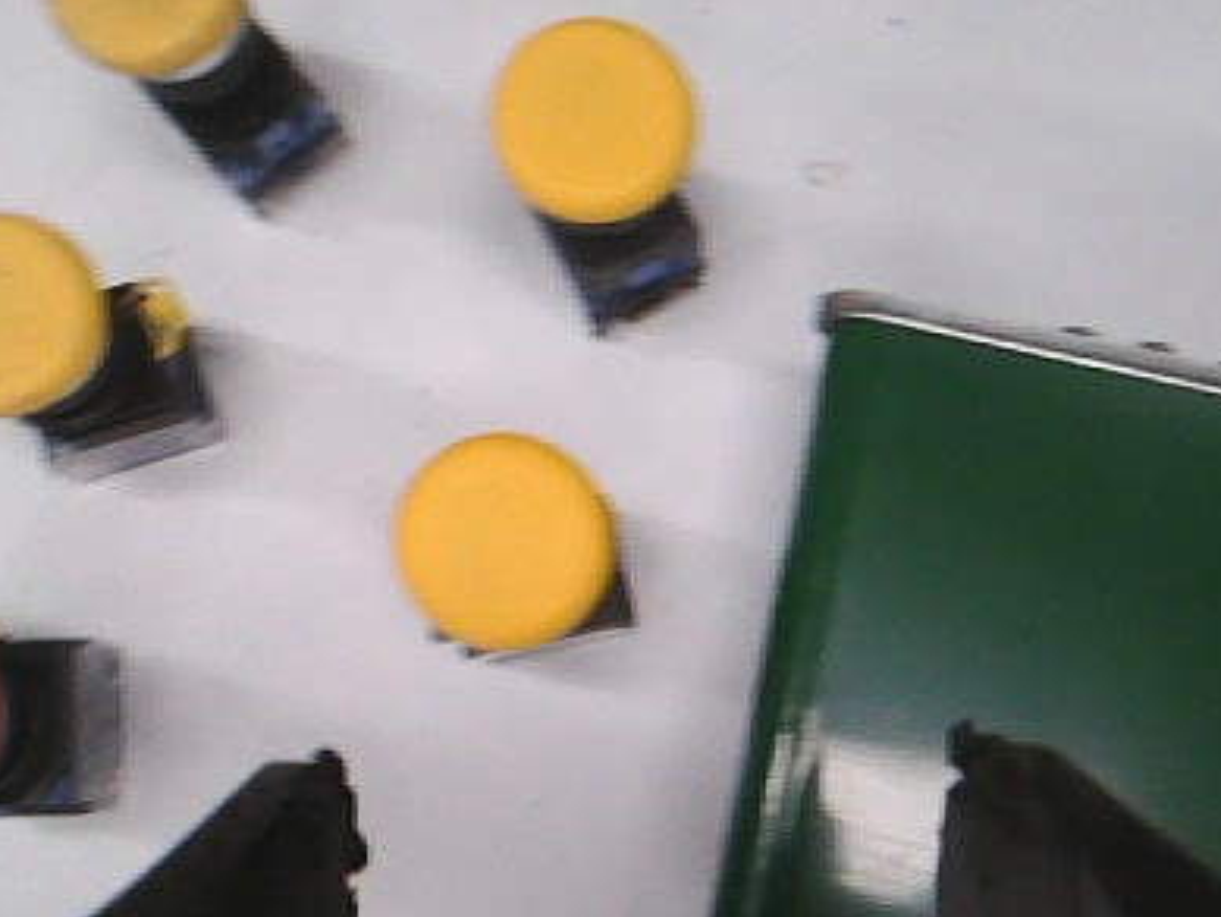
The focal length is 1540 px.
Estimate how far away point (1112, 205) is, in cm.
34.8
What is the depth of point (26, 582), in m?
0.341
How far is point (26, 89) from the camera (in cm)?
36.1
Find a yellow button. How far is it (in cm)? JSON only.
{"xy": [594, 98], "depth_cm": 27.7}
